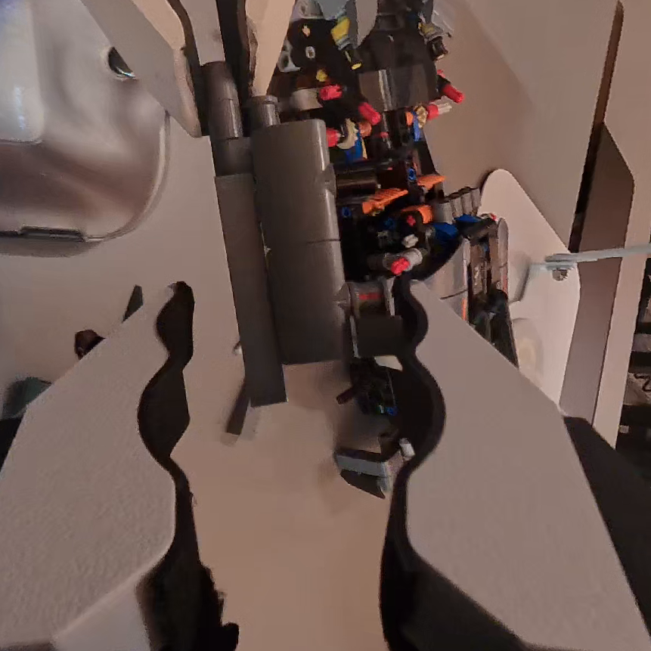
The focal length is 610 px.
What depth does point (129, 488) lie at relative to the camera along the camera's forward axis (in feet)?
0.255

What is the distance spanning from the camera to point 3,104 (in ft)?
0.552

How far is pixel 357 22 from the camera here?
23.3 cm

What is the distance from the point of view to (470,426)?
0.091m

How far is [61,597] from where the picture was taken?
63mm

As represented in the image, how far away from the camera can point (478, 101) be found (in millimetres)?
393

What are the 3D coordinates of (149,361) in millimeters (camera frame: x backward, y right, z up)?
(-101, -30, -6)

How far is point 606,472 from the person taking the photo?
84 millimetres

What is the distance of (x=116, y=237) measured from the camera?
199 mm

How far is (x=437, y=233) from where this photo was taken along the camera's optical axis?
0.268 meters
